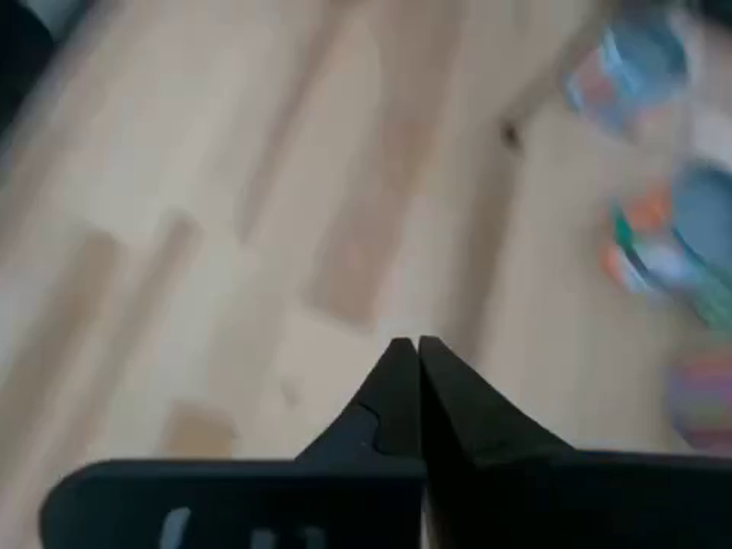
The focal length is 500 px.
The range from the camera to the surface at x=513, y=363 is twenty-seven centimetres.
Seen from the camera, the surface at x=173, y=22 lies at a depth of thirty-three centimetres.
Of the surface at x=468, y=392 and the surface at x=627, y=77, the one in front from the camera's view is the surface at x=468, y=392.
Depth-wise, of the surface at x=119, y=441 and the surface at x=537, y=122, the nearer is the surface at x=119, y=441.
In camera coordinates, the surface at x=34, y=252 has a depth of twenty-seven centimetres.
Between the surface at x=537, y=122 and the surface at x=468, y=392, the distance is thirty centimetres.
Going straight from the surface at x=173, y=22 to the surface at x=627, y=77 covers thirty-two centimetres.
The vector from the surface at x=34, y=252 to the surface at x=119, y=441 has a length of eleven centimetres.
